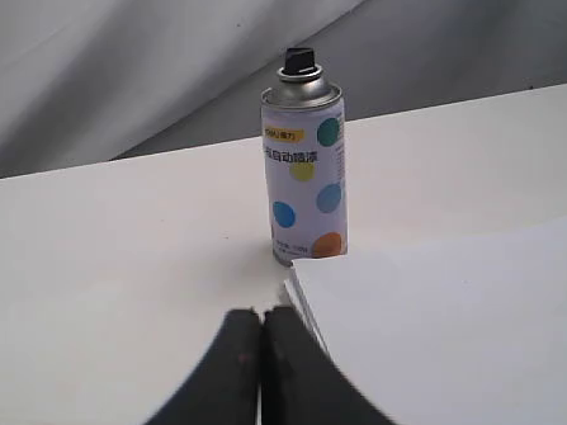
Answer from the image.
What's the depth of the spray can at (306, 171) in this frame (centimeters)? No need to be exact. Format: JSON -> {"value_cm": 44}
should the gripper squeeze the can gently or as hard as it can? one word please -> gently
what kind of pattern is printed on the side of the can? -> it has colourful round dots on a pale background.
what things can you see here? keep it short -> a spray can, a flat white object, a pale surface and grey sheeting behind
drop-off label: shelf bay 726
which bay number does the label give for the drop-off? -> the label says bay 726.
